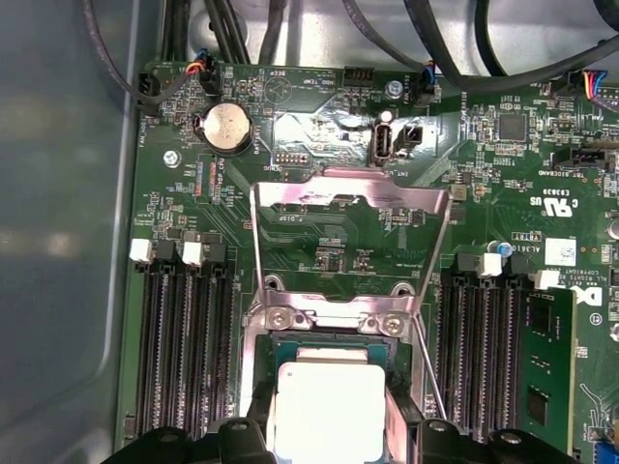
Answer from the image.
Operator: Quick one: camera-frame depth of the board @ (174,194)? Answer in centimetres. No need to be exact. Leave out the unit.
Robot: 17
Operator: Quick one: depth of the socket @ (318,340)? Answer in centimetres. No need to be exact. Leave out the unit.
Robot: 16
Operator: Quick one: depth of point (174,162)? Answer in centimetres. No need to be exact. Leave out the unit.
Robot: 17
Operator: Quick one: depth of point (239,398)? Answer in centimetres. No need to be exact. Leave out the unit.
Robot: 16
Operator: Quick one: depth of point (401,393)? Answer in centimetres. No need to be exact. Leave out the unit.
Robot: 14
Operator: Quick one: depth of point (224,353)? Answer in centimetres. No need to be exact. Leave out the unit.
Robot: 16
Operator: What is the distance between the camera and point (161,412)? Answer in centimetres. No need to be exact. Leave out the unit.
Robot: 16
